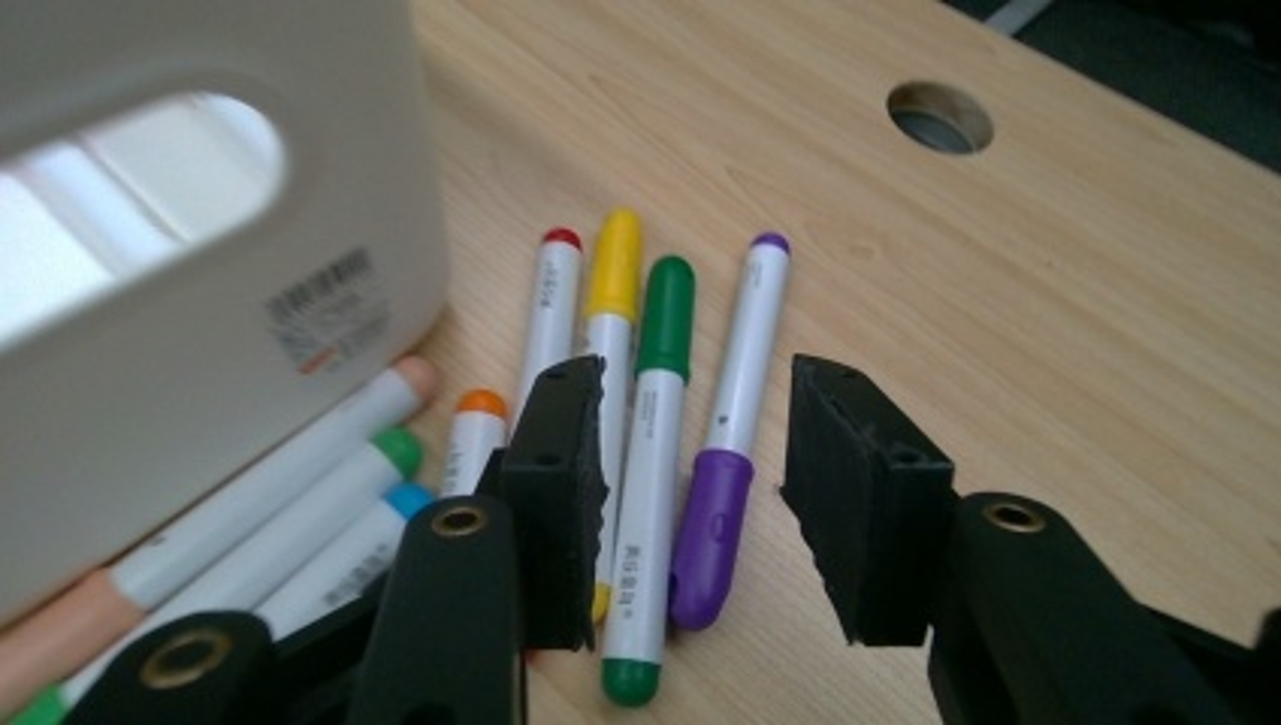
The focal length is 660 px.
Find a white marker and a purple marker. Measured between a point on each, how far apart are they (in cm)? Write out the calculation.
White marker: at (642, 551), depth: about 16.6 cm
Purple marker: at (705, 557), depth: about 16.7 cm
Gap across the image: about 1.6 cm
Depth gap = 16.7 - 16.6 = 0.1 cm
Distance = sqrt(gap across the image^2 + depth gap^2) = sqrt(1.6^2 + 0.1^2) = 1.6 cm
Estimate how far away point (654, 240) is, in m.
0.24
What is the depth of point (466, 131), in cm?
25.6
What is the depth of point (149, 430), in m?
0.13
